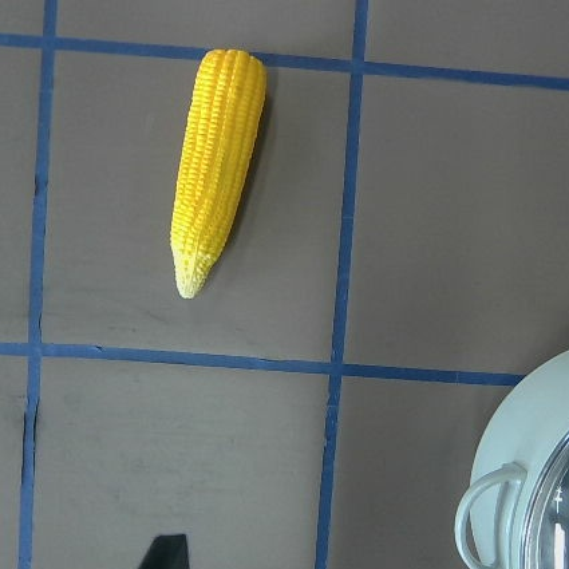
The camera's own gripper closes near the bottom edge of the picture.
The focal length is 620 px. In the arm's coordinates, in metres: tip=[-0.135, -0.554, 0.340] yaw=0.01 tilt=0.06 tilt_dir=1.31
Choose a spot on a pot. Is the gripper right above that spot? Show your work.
Pot: at (514, 442)
Where the gripper would land: (334, 374)
Gap right in the picture ≈ 0.118 m
Gap up in the picture ≈ -0.035 m
Picture right, in the arm's axes = (cos(yaw), sin(yaw)) = (cos(0.01), sin(0.01)) = (1.000, 0.010)
Picture up, in the arm's axes = (-sin(yaw), cos(yaw)) = (-0.010, 1.000)
Move = gap right × picture right + gap up × picture up = 0.118 × (1.000, 0.010) + (-0.035) × (-0.010, 1.000) = (0.118, -0.034) m
Goal = tip + move = (-0.135, -0.554) + (0.118, -0.034) = (-0.017, -0.588) m
Length of the move = √(0.118² + (-0.034)²) = 0.123 m
Lined up (within 0.02 m)? 0.123 ≥ 0.02, so no
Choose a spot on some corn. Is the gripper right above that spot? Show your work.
Corn: at (220, 161)
Where the gripper would land: (334, 374)
Gap right in the picture ≈ -0.081 m
Gap up in the picture ≈ 0.161 m
Picture right, in the arm's axes = (cos(yaw), sin(yaw)) = (cos(0.01), sin(0.01)) = (1.000, 0.010)
Picture up, in the arm's axes = (-sin(yaw), cos(yaw)) = (-0.010, 1.000)
Move = gap right × picture right + gap up × picture up = -0.081 × (1.000, 0.010) + 0.161 × (-0.010, 1.000) = (-0.083, 0.160) m
Goal = tip + move = (-0.135, -0.554) + (-0.083, 0.160) = (-0.218, -0.394) m
Length of the move = √((-0.083)² + 0.160²) = 0.180 m
Lined up (within 0.02 m)? 0.180 ≥ 0.02, so no
